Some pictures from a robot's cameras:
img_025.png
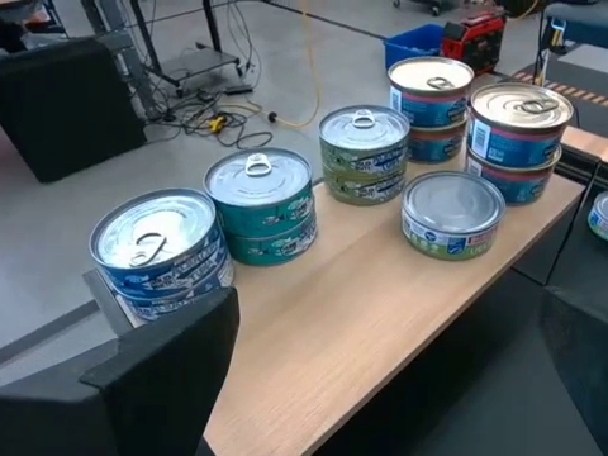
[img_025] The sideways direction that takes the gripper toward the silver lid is right.
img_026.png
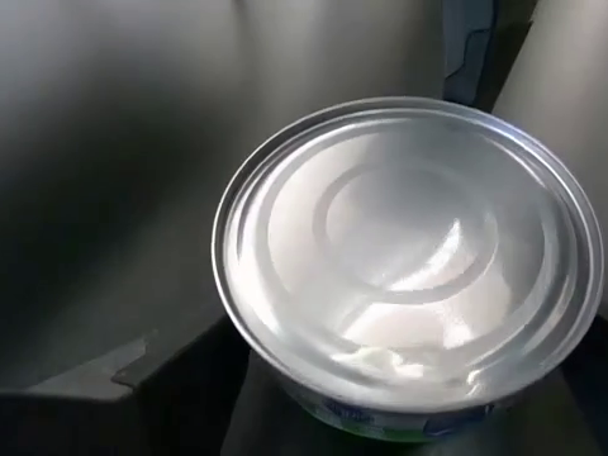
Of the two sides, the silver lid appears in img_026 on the right.
